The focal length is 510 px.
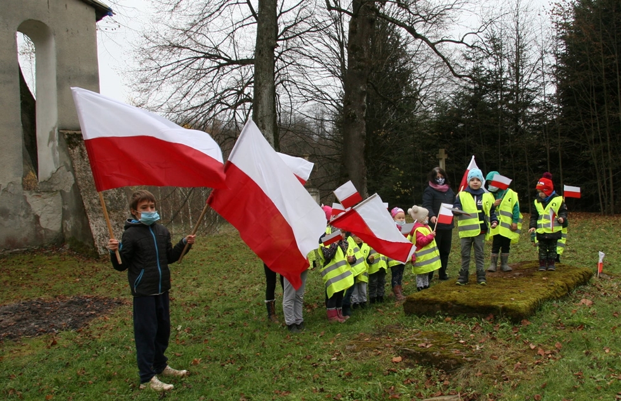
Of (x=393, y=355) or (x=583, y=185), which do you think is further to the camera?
(x=583, y=185)

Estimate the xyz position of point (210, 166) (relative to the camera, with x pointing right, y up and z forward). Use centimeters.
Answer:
(-101, 34, 509)

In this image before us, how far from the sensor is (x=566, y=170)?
23.6 m

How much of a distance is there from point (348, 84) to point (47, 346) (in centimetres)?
952

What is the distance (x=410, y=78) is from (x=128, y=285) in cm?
1792

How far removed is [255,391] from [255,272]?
22.5 ft

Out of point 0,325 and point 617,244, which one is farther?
point 617,244

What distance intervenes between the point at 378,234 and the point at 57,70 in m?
9.74

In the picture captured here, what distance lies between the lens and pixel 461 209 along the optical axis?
24.5ft

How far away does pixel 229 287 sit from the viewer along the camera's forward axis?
33.6 ft

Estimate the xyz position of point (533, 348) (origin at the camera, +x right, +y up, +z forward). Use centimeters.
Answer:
(232, -154, 528)

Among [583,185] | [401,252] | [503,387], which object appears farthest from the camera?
[583,185]

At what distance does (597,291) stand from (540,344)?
2753 mm

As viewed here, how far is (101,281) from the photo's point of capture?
10500mm

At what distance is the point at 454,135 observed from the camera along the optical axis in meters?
25.9

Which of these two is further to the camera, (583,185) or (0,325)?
(583,185)

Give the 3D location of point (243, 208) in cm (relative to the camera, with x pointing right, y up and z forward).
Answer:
(-70, -8, 531)

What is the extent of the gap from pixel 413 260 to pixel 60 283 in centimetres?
694

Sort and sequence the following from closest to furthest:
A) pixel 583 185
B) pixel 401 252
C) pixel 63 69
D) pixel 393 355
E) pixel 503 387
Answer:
1. pixel 503 387
2. pixel 393 355
3. pixel 401 252
4. pixel 63 69
5. pixel 583 185

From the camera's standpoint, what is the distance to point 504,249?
8250 millimetres

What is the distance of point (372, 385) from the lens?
473cm

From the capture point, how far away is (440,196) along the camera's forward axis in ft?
29.9

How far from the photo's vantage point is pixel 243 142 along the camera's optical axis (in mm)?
5305
